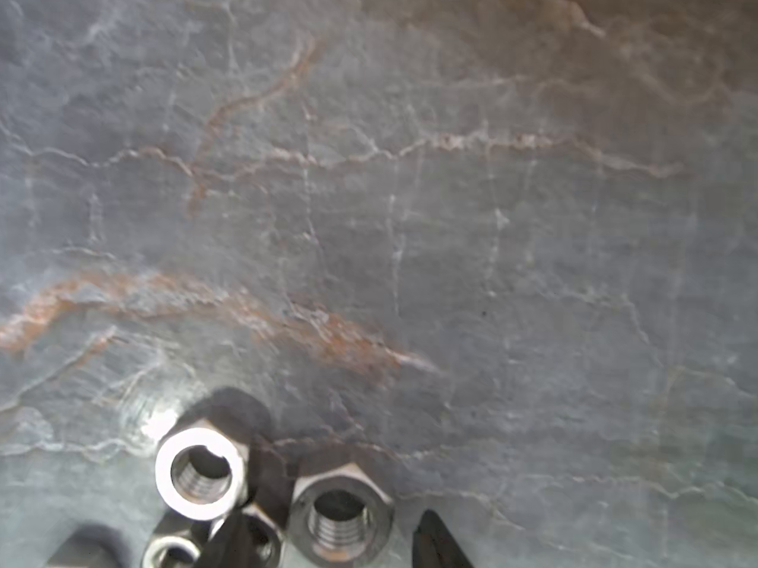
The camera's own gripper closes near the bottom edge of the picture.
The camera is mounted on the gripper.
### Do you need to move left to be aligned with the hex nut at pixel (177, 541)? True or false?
True.

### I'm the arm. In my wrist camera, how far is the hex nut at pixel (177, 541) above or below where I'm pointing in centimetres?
0.5 centimetres down.

